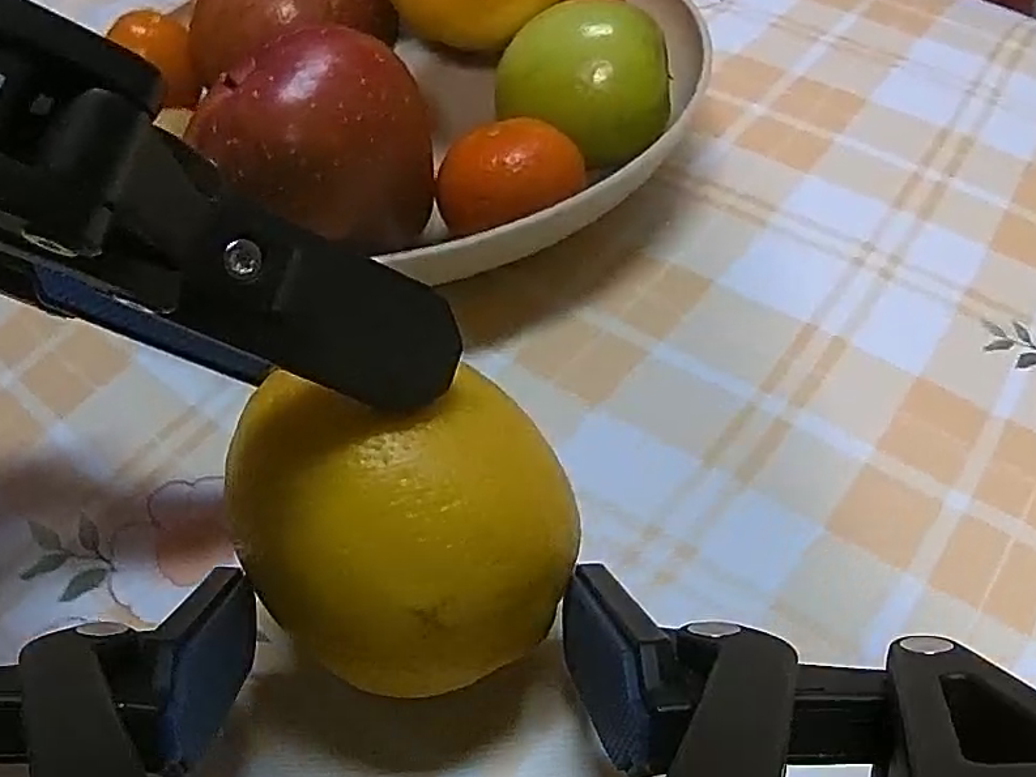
A crop window is centered on the green apple seen at (587,69). To re-center it on the red apple seen at (319,128), which way should it slide, left or right?
Answer: left
In a left-right flipped copy of this picture, which side would the green apple seen at (587,69) be on relative to the lemon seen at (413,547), left or right?
Answer: left
If this photo were rotated 180 degrees, would the red apple seen at (319,128) end up right of centre?
Answer: yes
Trimming the picture strip by strip from its bottom, does the lemon survive longer than the red apple seen at (319,128)?
Answer: no
